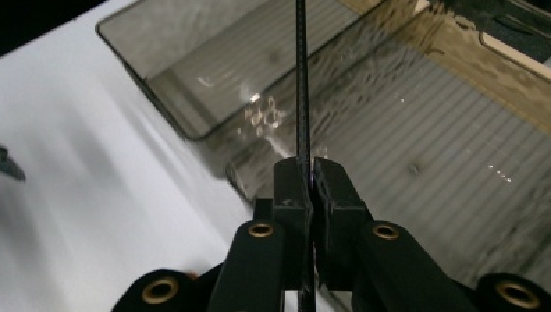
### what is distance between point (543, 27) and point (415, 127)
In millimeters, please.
Roughly 116 mm

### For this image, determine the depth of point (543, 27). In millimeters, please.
Roughly 234 mm

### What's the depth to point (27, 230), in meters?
Roughly 0.265 m

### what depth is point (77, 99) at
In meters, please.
Roughly 0.326 m

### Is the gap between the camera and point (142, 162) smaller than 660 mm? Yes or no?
Yes

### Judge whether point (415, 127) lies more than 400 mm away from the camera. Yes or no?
No

